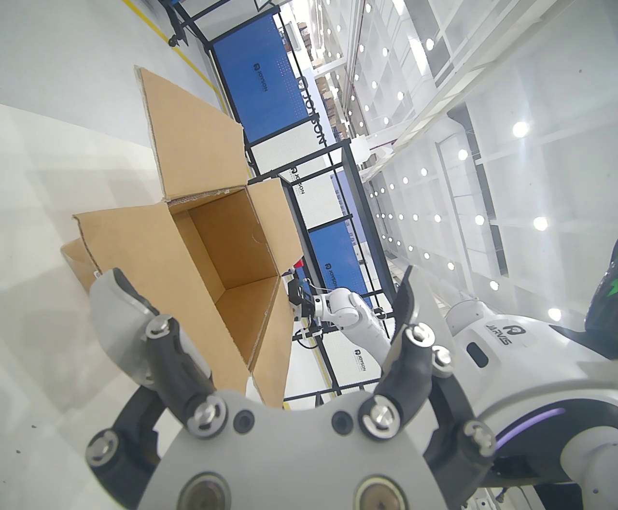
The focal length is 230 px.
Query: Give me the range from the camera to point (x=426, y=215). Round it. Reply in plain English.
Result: 5.7 metres.
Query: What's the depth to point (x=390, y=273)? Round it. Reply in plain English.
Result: About 1.0 metres from the camera.
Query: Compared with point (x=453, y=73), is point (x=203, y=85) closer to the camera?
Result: Yes.
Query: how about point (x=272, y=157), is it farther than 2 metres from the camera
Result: Yes.
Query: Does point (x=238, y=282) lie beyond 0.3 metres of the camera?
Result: Yes.
